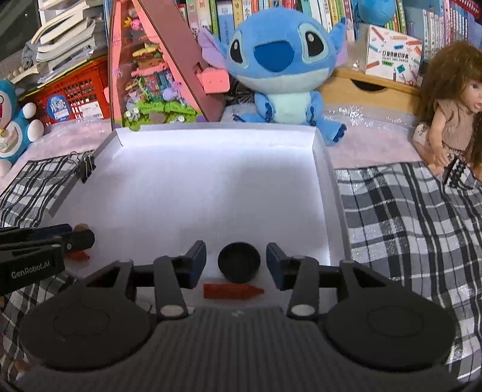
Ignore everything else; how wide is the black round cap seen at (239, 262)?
Around 3.4cm, I'd say.

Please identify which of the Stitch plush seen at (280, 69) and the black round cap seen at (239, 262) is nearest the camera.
The black round cap, by the look of it.

